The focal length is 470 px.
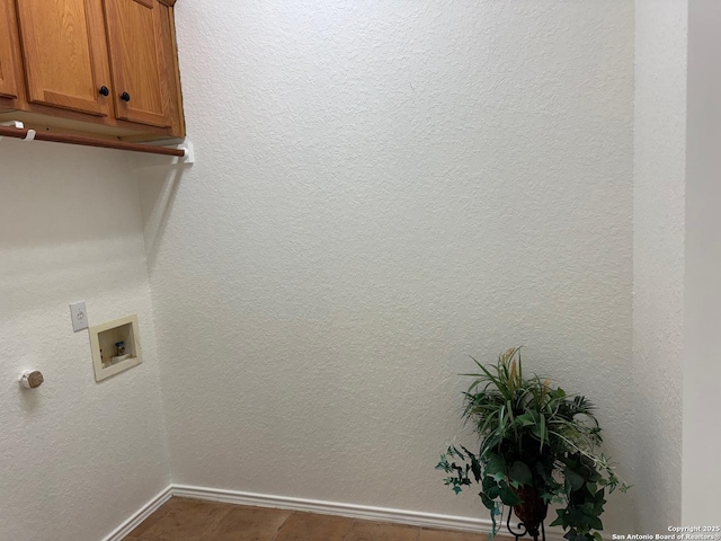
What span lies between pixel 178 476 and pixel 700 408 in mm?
2220

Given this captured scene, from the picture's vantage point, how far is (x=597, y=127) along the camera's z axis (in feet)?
5.41

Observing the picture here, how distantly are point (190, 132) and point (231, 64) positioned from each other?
1.13ft

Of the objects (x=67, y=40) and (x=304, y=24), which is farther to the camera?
(x=304, y=24)

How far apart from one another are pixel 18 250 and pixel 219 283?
75cm

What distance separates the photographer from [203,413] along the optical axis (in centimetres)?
227

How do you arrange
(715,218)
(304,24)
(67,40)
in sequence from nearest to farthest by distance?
(715,218), (67,40), (304,24)

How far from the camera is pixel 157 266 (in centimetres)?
223

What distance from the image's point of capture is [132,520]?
211 centimetres

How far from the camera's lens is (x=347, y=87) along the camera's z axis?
1.88 metres

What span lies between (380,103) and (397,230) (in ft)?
1.65

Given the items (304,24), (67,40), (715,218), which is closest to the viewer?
(715,218)

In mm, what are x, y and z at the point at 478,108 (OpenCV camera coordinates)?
(438, -601, 1755)

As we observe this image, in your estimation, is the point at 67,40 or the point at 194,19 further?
the point at 194,19

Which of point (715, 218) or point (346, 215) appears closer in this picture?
point (715, 218)

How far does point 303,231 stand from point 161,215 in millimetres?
722

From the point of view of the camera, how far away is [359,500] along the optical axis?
2.09m

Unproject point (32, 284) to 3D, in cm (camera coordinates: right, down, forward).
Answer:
(-119, 5, 171)

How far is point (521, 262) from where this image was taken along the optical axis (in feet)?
5.82

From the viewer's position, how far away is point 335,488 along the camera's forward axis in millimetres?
2121

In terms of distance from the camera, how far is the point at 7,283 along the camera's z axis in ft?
5.34

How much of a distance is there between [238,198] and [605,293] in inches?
59.8

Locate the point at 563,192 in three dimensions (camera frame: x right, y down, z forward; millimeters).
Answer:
(734, -283, 1703)
